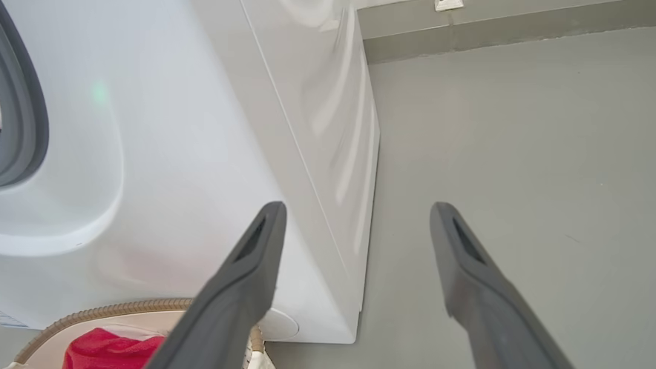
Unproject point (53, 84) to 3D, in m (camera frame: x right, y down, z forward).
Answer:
(-0.171, -0.063, 0.227)

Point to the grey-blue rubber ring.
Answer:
(24, 109)

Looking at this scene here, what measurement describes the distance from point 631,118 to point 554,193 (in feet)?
0.634

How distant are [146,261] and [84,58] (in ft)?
0.642

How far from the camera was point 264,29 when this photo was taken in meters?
0.225

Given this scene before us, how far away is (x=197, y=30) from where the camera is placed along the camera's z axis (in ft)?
0.551

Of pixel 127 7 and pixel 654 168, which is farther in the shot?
pixel 654 168

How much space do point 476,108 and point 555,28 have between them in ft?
0.920

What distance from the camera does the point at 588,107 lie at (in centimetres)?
55.0

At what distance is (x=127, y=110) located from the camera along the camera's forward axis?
0.208 metres

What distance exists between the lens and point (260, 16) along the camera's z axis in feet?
0.718

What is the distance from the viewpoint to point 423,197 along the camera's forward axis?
1.748ft

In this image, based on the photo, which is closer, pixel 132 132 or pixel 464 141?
pixel 132 132

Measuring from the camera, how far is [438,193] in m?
0.527

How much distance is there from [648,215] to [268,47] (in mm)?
474

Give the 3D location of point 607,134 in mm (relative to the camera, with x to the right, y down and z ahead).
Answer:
(410, -72, 507)

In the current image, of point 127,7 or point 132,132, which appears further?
point 132,132

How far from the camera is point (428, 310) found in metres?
0.420
